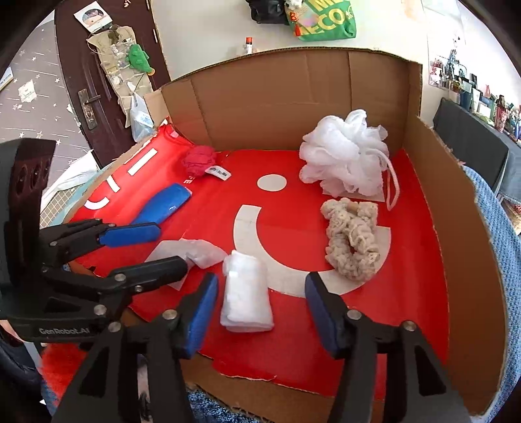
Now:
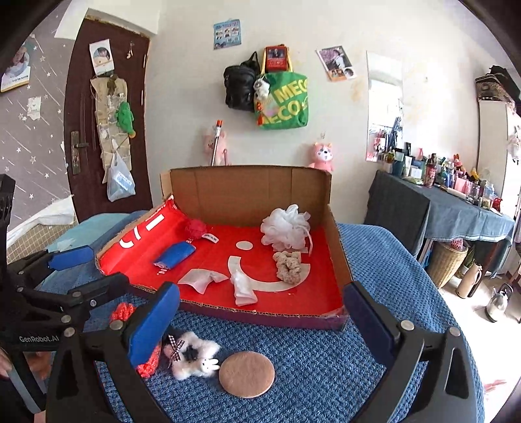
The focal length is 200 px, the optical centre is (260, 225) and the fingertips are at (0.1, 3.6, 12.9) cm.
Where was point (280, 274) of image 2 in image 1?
[333, 256]
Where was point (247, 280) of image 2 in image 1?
[260, 271]
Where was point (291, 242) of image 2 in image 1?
[358, 180]
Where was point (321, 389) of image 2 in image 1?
out of view
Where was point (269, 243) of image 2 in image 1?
[314, 180]
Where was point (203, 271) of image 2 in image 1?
[179, 246]
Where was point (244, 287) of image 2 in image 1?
[245, 295]
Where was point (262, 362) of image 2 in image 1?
out of view
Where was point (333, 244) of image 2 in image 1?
[443, 186]
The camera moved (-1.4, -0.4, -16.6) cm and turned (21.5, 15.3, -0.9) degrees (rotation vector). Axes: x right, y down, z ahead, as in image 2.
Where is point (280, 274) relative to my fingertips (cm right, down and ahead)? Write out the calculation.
Same point in image 1: (333, 256)
Lens distortion: small
Without the rotation = (333, 256) rotated by (-21.5, -15.3, 0.9) degrees = (281, 338)
Disparity in y = 338 - 274 = 64 px
Pixels from centre = 338 - 225 = 113 px
Depth = (focal length * move down - pixels from centre * move ahead) / disparity = (200 * (-0.4) - 113 * (-16.6)) / 64 = (-80 - (-1875.8)) / 64 = 1795.8 / 64 = 28.1 cm
Right of the camera = (x - centre x) * depth / focal length = (280 - 260) * 28.1 / 200 = 2.8 cm
Down from the camera = (y - centre y) * depth / focal length = (274 - 225) * 28.1 / 200 = 6.9 cm
From the fingertips = (right, down, depth) - fingertips = (2.8, 6.9, 28.1) - (0.1, 3.6, 12.9) = (2.7, 3.3, 15.2) cm
Between the fingers? no
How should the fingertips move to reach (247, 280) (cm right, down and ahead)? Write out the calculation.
Same point in image 1: (260, 271)
Lens distortion: small
Without the rotation = (260, 271) rotated by (-21.5, -15.3, 0.9) degrees = (198, 366)
Disparity in y = 366 - 280 = 86 px
Pixels from centre = 366 - 225 = 141 px
Depth = (focal length * move down - pixels from centre * move ahead) / disparity = (200 * (-0.4) - 141 * (-16.6)) / 86 = (-80 - (-2340.6)) / 86 = 2260.6 / 86 = 26.3 cm
Right of the camera ~ -1.7 cm
Down from the camera ~ 7.5 cm
From the fingertips = (right, down, depth) - fingertips = (-1.7, 7.5, 26.3) - (0.1, 3.6, 12.9) = (-1.8, 3.9, 13.4) cm
Between the fingers? no
